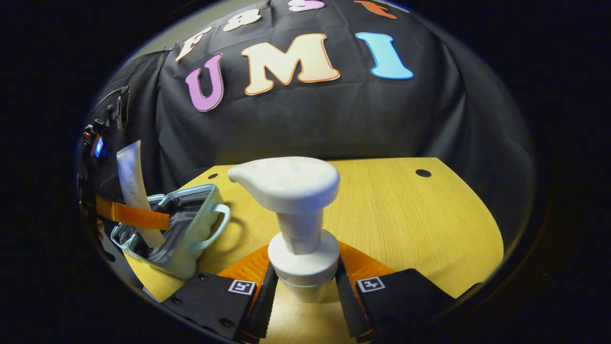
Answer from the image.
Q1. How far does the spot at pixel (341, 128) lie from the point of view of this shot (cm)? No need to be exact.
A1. 54 cm

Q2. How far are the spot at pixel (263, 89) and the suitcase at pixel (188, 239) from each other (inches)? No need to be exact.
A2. 24 in

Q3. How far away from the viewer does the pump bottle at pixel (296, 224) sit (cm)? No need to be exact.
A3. 7 cm

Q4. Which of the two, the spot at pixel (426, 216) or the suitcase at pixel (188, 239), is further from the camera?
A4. the spot at pixel (426, 216)

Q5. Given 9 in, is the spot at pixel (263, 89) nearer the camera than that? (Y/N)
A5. N

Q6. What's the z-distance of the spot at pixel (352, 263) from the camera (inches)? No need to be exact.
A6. 4 in

